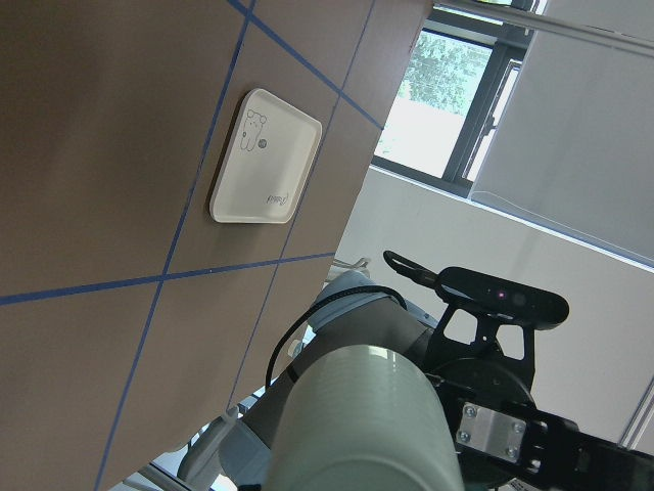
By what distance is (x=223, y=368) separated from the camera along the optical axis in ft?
3.46

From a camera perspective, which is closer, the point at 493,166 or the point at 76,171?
the point at 76,171

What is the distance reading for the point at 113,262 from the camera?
2.013 ft

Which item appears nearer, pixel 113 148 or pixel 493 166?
pixel 113 148

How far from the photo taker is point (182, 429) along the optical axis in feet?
3.26

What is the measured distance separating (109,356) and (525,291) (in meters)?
0.59

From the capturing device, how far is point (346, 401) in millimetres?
162

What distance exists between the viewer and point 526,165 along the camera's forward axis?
8.160ft

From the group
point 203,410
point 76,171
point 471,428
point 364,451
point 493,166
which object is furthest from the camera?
point 493,166

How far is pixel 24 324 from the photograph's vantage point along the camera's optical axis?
1.722ft

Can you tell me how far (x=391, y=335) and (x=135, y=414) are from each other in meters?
0.58

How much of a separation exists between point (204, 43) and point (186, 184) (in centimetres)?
19.3

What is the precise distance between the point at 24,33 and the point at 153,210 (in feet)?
0.90

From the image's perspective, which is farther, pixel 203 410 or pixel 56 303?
pixel 203 410

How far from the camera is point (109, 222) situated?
1.898ft

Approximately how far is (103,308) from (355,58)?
2.347 ft

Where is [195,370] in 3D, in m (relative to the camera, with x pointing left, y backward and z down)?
(0.260, -0.939, 0.244)

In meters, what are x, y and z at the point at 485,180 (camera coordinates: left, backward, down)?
(-0.859, -2.564, -0.362)

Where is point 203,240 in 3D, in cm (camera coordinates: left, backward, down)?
(20.2, -77.9, -1.1)

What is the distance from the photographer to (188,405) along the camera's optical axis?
971 millimetres

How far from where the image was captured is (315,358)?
1.419ft

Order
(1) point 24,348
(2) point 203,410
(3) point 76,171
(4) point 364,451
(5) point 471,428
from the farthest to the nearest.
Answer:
(2) point 203,410, (1) point 24,348, (3) point 76,171, (5) point 471,428, (4) point 364,451

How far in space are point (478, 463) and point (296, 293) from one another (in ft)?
3.40
